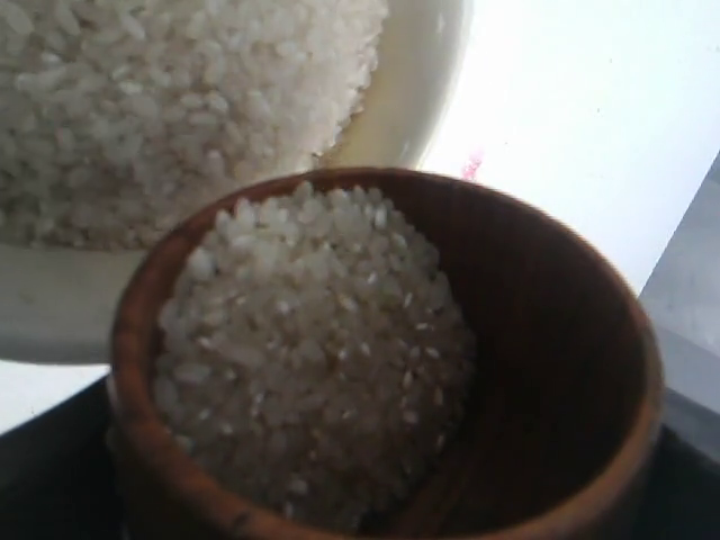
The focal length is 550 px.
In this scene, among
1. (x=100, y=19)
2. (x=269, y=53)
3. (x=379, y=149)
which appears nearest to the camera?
(x=100, y=19)

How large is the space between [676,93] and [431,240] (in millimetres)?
299

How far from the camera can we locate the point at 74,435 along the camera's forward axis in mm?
76

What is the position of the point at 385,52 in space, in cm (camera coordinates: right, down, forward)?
(0.6, -4.8, 13.7)

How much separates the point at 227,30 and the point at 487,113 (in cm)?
15.4

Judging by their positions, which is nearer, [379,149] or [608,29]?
[379,149]

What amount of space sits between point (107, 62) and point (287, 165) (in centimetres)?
4.8

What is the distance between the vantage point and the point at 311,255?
102mm

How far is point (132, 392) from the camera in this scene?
0.069 metres

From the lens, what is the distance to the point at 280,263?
0.099 metres

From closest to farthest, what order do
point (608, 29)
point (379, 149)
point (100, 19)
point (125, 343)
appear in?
point (125, 343), point (100, 19), point (379, 149), point (608, 29)

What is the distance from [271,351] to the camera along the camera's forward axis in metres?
0.092

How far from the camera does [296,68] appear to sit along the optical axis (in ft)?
0.404

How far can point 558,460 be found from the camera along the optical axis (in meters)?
0.101

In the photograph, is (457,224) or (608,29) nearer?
(457,224)

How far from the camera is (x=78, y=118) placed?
0.102 meters

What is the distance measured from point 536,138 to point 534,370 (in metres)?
0.189

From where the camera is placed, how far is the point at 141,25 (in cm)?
9.9

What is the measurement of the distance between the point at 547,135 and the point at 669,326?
49.2 cm

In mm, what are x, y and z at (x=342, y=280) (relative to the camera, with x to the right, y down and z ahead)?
(-3, 6, 103)

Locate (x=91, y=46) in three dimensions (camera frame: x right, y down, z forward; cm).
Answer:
(-4.7, -3.5, 9.7)

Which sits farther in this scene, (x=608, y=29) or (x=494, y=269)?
(x=608, y=29)

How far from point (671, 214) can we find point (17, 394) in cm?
46.2
